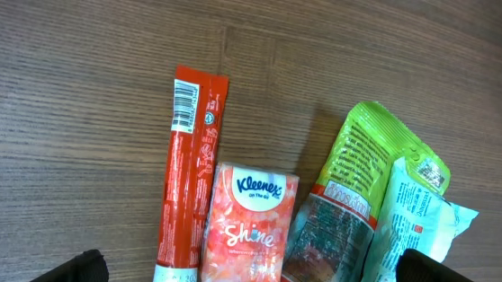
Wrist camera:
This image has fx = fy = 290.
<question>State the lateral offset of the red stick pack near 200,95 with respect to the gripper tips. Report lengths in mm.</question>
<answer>left by 34</answer>
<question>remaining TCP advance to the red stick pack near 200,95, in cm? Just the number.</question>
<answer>11.6</answer>
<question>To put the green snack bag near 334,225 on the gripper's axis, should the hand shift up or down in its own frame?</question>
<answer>down</answer>
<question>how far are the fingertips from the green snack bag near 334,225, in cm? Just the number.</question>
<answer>12.6</answer>
